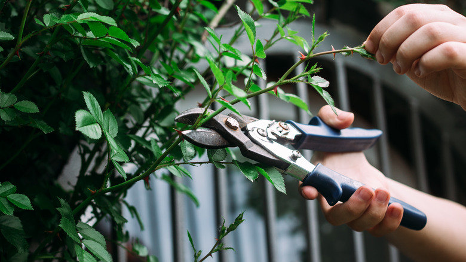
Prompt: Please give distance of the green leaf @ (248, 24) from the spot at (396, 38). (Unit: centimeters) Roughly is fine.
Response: 16

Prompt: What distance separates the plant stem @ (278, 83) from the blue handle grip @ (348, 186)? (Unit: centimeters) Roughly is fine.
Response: 18

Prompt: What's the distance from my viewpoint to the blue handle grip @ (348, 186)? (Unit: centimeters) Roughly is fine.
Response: 60

